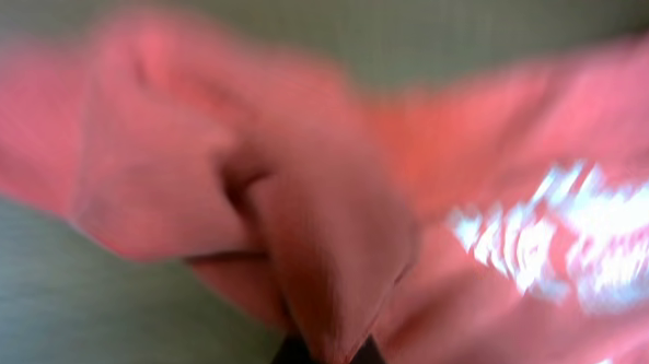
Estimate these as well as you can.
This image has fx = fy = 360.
<question>Can you tell me how I should move the hand, sideways, vertically and forward or back, to get to the red cloth at x=193, y=140?
a: right: 50 mm, up: 34 mm, forward: 53 mm b: left: 50 mm, up: 34 mm, forward: 53 mm c: right: 50 mm, down: 34 mm, forward: 53 mm d: left: 50 mm, down: 34 mm, forward: 53 mm</question>
<answer>b</answer>
